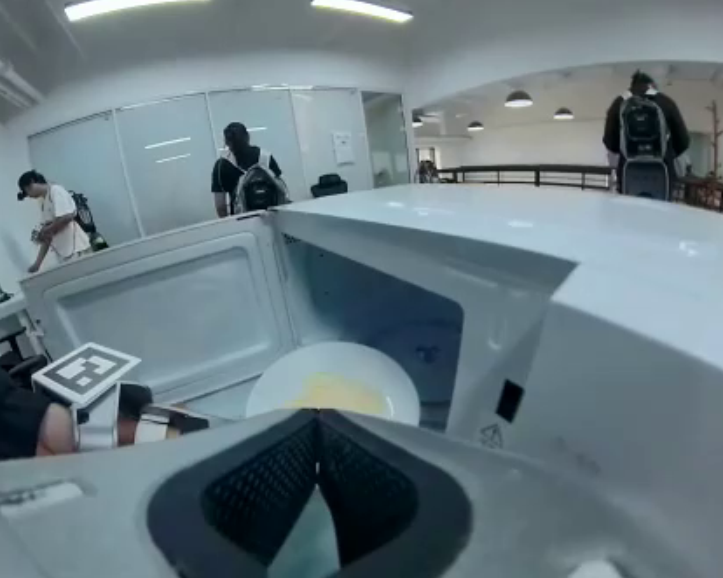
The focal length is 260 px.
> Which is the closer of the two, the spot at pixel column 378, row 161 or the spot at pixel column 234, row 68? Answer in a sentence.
In the comparison between the spot at pixel column 378, row 161 and the spot at pixel column 234, row 68, the closer to the camera is the spot at pixel column 234, row 68.
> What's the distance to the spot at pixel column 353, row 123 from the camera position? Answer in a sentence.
The spot at pixel column 353, row 123 appears at a camera distance of 3.28 m.
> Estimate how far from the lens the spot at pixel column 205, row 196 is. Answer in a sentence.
In camera coordinates, the spot at pixel column 205, row 196 has a depth of 2.54 m.
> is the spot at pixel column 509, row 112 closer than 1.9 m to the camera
no
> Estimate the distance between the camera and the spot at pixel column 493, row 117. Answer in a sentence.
Relative to the camera, the spot at pixel column 493, row 117 sits at a depth of 3.77 m.
